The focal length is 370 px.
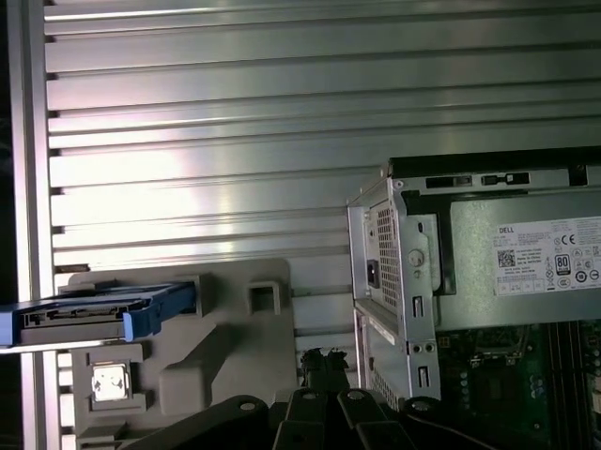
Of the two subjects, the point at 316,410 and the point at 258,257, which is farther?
the point at 258,257

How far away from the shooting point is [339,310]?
1.222 feet

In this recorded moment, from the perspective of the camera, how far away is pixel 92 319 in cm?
21.6

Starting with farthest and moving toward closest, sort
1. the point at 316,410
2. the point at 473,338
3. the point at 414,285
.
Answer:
the point at 473,338 > the point at 414,285 > the point at 316,410

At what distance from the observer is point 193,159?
1.238ft

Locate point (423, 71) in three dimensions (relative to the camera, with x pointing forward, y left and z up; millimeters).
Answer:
(386, -129, 165)

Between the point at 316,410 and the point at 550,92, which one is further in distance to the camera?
the point at 550,92

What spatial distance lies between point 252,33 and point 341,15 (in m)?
0.096

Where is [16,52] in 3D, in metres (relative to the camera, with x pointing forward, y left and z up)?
(0.377, 0.291, 0.182)

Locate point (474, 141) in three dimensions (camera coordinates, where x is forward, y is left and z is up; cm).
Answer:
(38.4, -18.1, 9.2)

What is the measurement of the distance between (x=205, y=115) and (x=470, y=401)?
0.385 meters

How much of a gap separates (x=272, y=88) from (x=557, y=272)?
0.298 metres

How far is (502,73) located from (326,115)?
0.193 metres

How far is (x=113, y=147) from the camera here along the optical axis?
1.235 feet

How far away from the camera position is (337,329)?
1.219 ft

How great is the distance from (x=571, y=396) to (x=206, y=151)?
16.94 inches

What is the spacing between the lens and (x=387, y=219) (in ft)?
0.912

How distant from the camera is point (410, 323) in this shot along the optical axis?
20.2cm

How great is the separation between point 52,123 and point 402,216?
1.207ft

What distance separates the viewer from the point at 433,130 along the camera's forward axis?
383 millimetres

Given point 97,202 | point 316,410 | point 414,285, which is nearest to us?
point 316,410

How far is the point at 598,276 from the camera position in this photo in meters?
0.220
